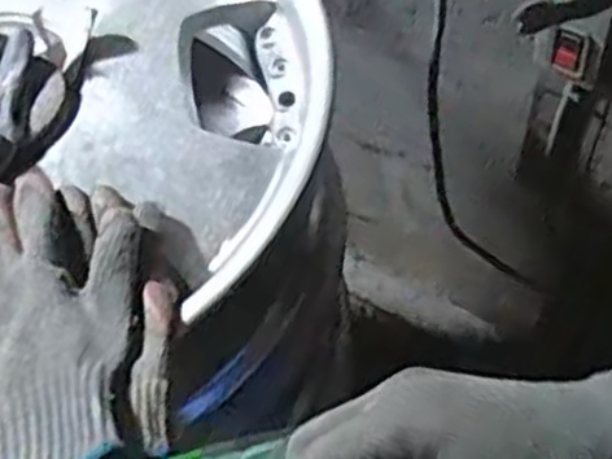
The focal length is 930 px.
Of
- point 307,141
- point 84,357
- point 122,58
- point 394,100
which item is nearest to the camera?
point 84,357

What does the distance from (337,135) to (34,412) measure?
708 mm

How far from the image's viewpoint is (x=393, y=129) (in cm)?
110.9

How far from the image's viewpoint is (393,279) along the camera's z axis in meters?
1.408

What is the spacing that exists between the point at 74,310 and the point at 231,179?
0.150m

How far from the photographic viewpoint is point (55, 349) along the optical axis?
53.6cm

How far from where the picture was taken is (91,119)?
2.150ft

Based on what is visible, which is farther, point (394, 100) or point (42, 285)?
point (394, 100)

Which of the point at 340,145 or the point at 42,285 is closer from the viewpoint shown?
the point at 42,285

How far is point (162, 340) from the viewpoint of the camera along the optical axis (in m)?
0.543

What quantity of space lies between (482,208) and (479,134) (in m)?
0.094

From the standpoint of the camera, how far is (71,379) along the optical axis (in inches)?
20.53

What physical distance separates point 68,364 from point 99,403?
0.116 feet

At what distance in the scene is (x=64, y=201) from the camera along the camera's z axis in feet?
2.000

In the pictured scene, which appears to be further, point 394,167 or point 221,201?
point 394,167

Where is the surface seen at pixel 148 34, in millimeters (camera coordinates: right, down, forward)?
(-118, -147, 696)

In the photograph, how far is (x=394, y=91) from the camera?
1048 millimetres

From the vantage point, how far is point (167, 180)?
641mm

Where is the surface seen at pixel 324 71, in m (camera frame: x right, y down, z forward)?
(0.013, -0.109, 0.639)

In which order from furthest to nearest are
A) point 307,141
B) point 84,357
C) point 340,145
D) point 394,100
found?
1. point 340,145
2. point 394,100
3. point 307,141
4. point 84,357

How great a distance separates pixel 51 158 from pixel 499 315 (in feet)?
2.695

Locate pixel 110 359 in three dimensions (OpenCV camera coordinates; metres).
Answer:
(-0.108, 0.072, 0.528)

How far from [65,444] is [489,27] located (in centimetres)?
56.5
